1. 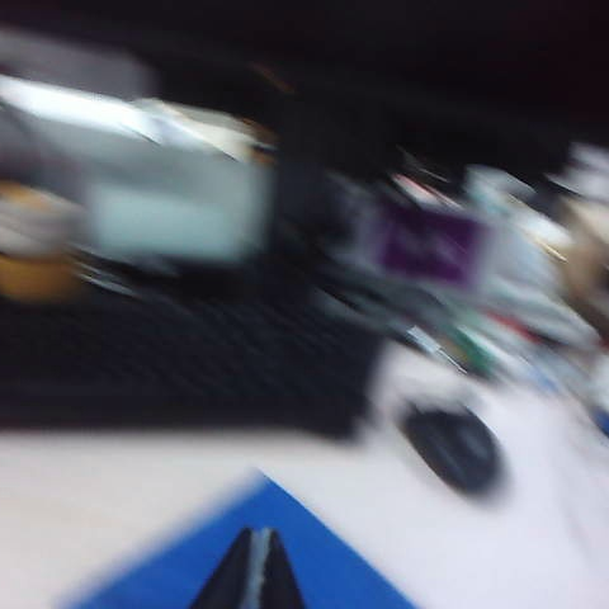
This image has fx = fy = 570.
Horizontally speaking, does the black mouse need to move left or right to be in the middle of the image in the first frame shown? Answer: Left.
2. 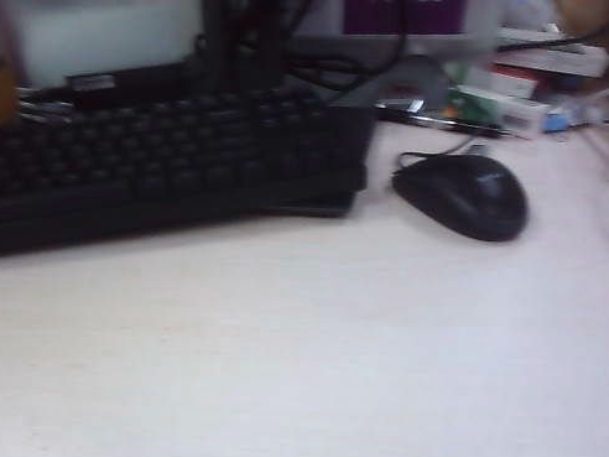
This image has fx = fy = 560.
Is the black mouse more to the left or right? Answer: Right.
